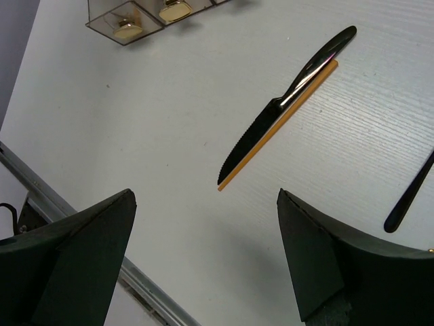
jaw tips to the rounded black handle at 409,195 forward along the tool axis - 5.1 cm.
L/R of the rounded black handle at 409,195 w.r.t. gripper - Right.
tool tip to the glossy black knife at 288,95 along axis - 16.1 cm.
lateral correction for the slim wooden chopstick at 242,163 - Right.
